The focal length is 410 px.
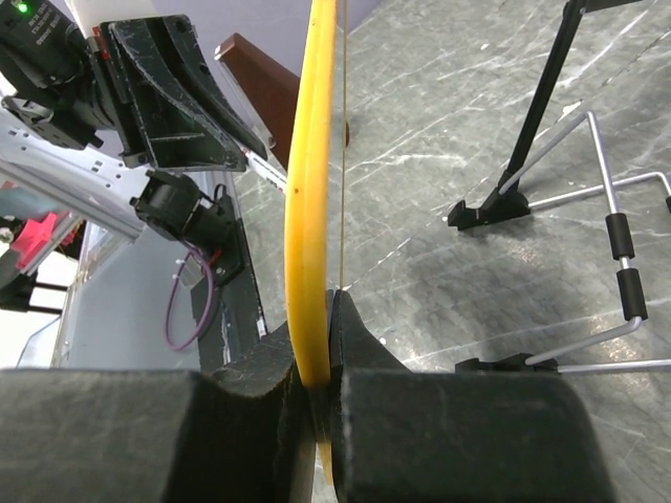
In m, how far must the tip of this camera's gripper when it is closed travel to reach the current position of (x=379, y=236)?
0.337

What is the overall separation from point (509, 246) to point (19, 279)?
2002 mm

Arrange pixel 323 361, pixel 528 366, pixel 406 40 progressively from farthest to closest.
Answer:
pixel 406 40
pixel 528 366
pixel 323 361

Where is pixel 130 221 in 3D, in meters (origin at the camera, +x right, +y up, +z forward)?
(-0.473, 0.061, 0.910)

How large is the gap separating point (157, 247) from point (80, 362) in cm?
26.7

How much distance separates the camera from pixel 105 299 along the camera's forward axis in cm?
87.1

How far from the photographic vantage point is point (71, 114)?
364 millimetres

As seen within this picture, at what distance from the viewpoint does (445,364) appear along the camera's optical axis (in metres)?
0.361

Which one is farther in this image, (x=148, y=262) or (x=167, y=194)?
(x=148, y=262)

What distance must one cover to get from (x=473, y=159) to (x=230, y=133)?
276 millimetres

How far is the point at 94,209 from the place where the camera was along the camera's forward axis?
2.801 ft

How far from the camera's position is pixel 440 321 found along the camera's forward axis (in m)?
0.382

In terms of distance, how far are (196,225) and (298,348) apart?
592mm

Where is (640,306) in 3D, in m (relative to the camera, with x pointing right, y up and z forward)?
(0.152, -0.029, 0.209)

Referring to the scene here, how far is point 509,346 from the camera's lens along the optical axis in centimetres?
33.5

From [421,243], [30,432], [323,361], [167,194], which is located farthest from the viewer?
[167,194]

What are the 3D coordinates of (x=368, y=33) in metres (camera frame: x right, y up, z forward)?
(0.044, 0.388, 0.734)

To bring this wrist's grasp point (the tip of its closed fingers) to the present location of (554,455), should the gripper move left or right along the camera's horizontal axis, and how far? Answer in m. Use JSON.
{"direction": "right", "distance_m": 0.021}

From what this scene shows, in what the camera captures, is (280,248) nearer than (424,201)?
No

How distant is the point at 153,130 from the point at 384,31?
54.2cm

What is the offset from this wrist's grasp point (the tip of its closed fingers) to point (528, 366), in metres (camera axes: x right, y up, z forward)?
(0.141, -0.067, 0.152)

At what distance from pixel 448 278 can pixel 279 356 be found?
0.333 meters

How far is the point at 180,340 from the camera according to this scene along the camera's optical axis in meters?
0.621

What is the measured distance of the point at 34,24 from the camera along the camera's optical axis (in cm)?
29.2

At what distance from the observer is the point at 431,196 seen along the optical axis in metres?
0.462

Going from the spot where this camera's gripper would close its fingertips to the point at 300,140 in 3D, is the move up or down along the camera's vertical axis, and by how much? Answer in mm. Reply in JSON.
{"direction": "up", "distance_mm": 38}

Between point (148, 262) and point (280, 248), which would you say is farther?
point (148, 262)
